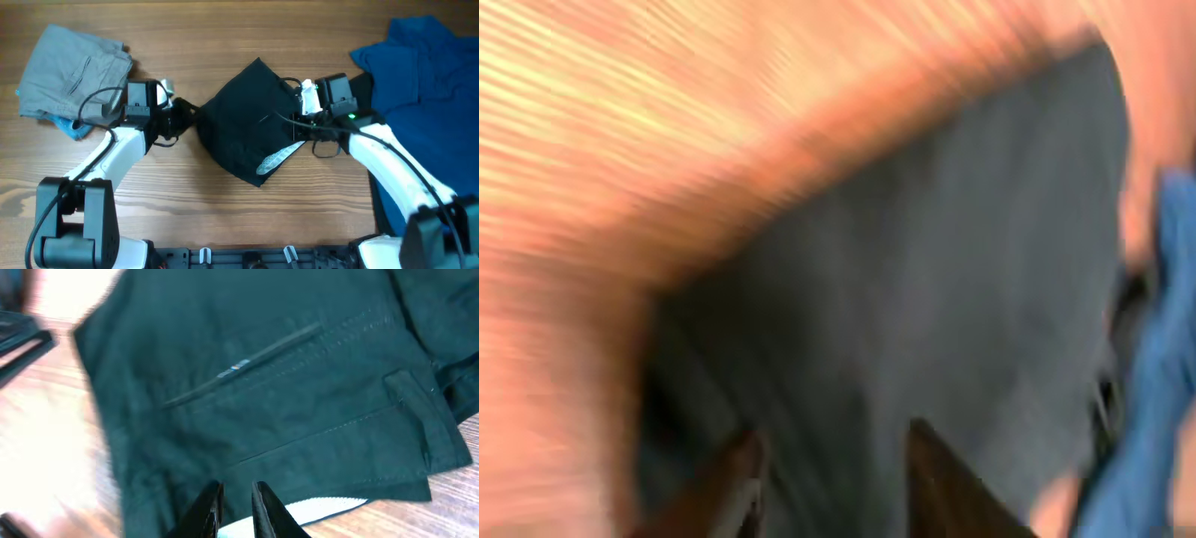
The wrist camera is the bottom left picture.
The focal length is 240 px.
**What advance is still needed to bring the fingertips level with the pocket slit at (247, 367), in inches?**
4.2

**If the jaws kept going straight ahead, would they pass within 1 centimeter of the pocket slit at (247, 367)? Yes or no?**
No

